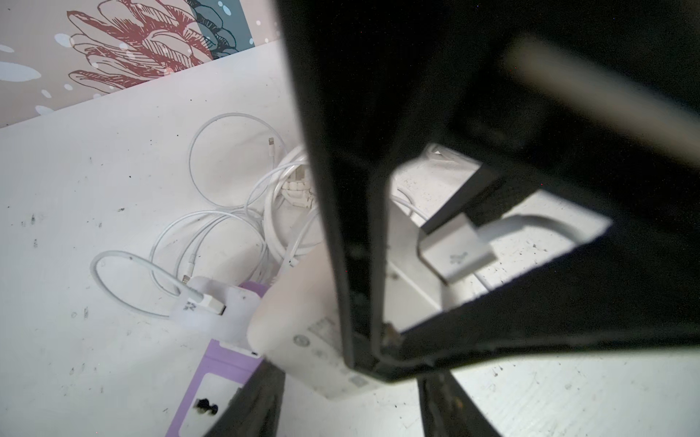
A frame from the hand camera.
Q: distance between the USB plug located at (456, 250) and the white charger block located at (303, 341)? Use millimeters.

48 mm

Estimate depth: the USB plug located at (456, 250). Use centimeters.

6.0 cm

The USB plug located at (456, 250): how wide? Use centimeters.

1.4 cm

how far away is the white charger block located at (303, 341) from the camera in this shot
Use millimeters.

71 mm

